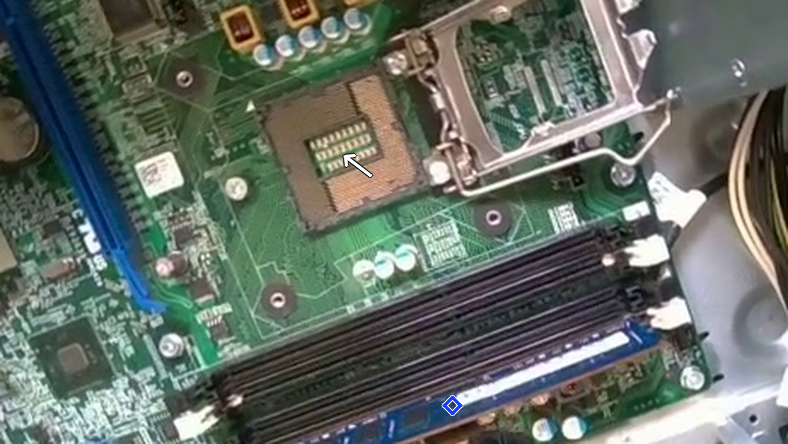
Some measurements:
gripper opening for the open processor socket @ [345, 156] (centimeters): 3.9
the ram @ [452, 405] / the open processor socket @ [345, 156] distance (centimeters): 8.4
